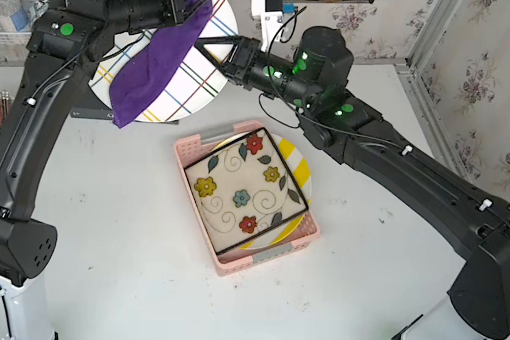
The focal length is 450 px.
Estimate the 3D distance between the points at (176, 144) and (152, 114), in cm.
28.8
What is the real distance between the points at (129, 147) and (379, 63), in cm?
75.5
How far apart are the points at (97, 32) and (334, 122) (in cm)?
31.7
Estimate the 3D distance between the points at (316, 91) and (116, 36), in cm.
26.9
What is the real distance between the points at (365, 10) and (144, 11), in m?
0.779
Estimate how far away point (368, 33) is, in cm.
121.7
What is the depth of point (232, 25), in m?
0.686
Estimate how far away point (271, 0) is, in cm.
66.3
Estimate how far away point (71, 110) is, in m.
0.521
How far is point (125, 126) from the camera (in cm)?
68.6
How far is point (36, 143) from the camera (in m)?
0.477
